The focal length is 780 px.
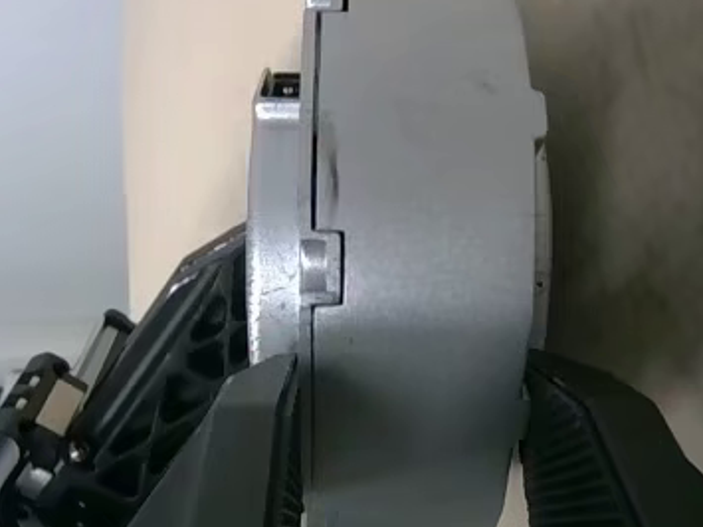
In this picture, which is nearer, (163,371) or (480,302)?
(480,302)

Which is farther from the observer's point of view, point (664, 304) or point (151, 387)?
point (151, 387)

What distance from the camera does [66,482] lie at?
0.163m

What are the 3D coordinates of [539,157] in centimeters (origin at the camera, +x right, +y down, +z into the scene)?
(2.1, -1.2, 9.1)

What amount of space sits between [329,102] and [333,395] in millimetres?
34

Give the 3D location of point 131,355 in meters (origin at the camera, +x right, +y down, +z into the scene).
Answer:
(-0.047, 0.020, 0.163)

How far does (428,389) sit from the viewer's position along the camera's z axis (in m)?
0.088

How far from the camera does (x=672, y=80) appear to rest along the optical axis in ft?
0.356

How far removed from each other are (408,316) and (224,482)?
1.12 inches

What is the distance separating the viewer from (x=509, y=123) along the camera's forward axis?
0.088 metres

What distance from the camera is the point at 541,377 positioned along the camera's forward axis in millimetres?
84

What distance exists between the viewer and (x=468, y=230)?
0.280ft

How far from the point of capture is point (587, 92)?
12.5 cm

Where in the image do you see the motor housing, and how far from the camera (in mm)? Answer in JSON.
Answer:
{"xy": [414, 252], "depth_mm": 86}

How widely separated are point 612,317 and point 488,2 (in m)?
0.051

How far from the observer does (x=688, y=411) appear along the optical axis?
0.106 metres

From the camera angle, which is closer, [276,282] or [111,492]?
[276,282]
